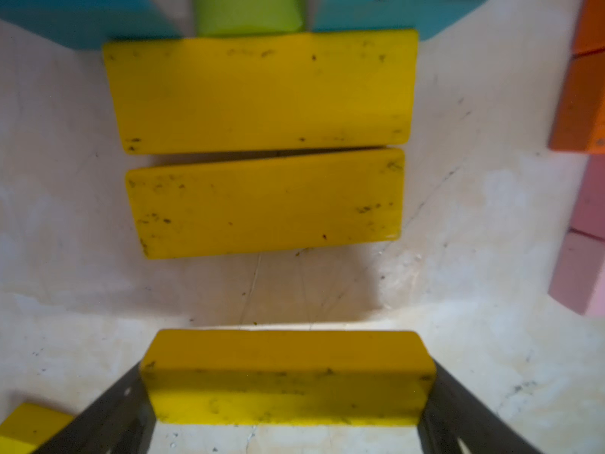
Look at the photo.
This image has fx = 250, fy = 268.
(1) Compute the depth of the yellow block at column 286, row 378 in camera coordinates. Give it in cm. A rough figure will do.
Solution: 8 cm or so.
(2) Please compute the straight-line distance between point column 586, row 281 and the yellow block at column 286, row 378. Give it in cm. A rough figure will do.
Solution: Roughly 12 cm.
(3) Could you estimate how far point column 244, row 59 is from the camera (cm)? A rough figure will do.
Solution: Depth: 7 cm.
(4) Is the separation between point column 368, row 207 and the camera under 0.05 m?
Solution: no
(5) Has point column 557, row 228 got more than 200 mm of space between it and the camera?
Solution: no
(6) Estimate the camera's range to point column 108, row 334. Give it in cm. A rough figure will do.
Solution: Point column 108, row 334 sits about 11 cm away.
